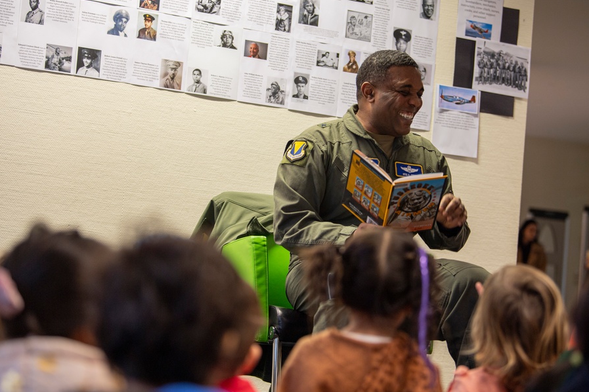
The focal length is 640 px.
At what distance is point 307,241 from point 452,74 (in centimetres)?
137

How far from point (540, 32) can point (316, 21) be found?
132 inches

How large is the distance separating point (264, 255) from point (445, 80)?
1.36 metres

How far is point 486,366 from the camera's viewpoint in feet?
4.19

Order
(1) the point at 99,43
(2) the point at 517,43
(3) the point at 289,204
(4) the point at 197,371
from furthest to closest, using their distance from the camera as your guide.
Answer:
(2) the point at 517,43, (1) the point at 99,43, (3) the point at 289,204, (4) the point at 197,371

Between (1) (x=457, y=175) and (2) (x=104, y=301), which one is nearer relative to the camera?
(2) (x=104, y=301)

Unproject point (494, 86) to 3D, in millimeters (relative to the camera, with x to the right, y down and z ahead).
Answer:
(933, -514, 2984)

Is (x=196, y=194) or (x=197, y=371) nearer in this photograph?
(x=197, y=371)

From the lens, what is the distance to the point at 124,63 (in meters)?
2.54

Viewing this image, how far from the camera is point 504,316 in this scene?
127 cm

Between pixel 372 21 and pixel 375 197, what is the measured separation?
1.21 m

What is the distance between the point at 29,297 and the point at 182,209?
1597mm

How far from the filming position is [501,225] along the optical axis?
2971 mm

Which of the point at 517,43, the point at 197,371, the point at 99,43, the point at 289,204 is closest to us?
the point at 197,371

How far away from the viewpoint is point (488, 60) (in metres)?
2.99

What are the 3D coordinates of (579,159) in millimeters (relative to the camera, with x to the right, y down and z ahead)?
(4576, -585, 10263)

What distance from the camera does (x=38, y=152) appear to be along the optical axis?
2456mm

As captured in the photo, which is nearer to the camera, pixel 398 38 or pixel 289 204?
pixel 289 204

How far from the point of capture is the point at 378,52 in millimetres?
2419

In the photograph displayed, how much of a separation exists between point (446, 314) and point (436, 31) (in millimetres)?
1462

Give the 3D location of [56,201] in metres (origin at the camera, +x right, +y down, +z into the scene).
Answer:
(-0.92, 0.02, 2.47)

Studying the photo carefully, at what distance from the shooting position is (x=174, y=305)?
80cm

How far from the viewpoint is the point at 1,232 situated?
242 centimetres
